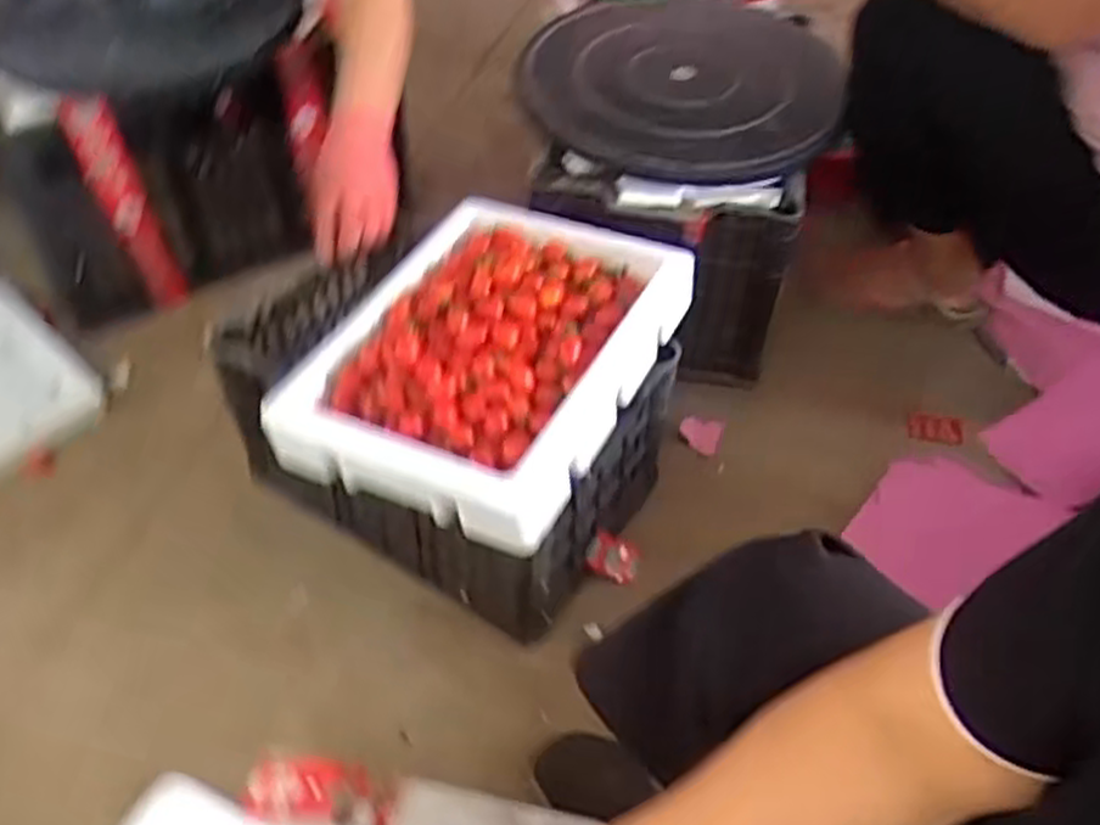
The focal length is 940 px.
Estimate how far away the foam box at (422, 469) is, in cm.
86.9
